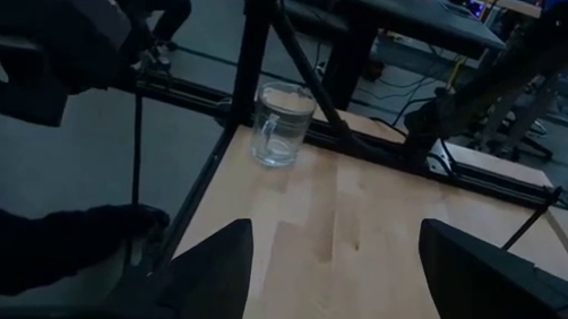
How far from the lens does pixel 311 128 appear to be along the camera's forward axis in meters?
0.78

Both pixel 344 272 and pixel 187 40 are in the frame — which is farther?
pixel 187 40

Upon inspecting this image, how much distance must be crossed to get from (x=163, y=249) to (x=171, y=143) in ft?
4.86

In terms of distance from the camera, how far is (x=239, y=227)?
97 millimetres

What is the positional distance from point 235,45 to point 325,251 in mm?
2688

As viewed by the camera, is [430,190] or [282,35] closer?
[282,35]

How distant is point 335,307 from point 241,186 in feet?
0.80

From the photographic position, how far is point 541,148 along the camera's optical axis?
280.3 centimetres

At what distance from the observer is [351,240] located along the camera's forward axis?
558mm

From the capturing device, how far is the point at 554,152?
2982mm

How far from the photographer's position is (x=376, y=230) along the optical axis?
1.933 ft

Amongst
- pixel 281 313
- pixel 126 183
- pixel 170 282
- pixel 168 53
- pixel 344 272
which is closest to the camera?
pixel 170 282

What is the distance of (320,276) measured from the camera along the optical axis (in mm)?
492

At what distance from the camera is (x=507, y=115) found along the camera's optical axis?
2.59 meters

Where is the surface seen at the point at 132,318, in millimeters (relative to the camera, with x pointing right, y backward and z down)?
(-19, -46, 20)

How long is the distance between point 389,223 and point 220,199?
28.2cm

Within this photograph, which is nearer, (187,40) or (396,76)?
(187,40)

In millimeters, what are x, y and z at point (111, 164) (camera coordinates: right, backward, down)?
(-767, -1674, 24)

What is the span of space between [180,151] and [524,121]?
7.327 feet

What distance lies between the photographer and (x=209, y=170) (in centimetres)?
61.5

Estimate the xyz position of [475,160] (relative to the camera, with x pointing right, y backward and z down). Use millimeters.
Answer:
(456, -853, 1)

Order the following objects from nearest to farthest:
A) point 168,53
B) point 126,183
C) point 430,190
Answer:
point 430,190 → point 126,183 → point 168,53

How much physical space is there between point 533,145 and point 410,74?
1.17 metres
